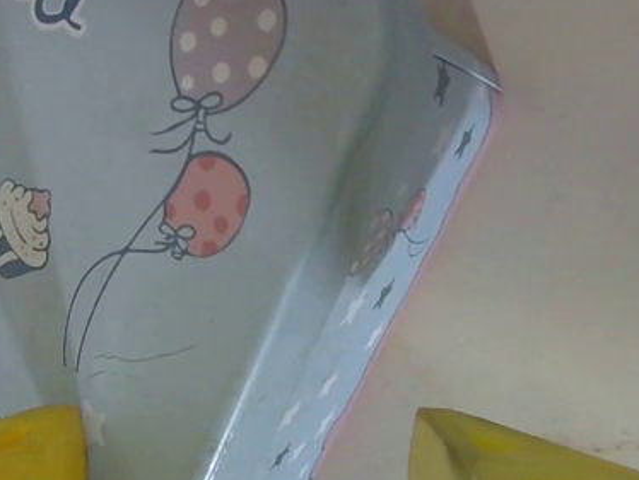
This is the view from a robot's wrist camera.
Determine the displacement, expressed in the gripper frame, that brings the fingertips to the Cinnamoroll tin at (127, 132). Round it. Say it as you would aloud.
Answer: Left by two centimetres, up by four centimetres, forward by one centimetre
